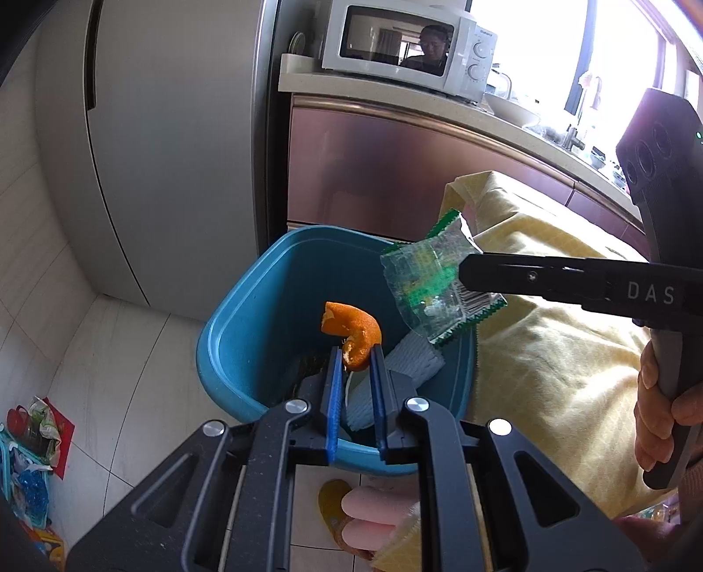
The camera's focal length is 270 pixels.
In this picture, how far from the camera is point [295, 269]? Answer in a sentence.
It's roughly 27.2 centimetres from the lens.
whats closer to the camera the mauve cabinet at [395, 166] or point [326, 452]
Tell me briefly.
Point [326, 452], I think.
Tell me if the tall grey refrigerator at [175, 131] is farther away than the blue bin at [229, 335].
Yes.
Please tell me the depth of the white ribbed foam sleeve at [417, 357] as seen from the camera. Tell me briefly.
Roughly 25.2 centimetres.
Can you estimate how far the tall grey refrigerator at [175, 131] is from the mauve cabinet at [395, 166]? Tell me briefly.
Around 48.0 centimetres.
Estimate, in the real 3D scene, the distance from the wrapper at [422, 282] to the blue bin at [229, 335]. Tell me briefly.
Roughly 14.6 centimetres in a straight line.
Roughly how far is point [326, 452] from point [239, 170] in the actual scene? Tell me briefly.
Best guess: 53.7 centimetres.
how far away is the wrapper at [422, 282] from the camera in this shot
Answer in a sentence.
The depth is 14.8 centimetres.
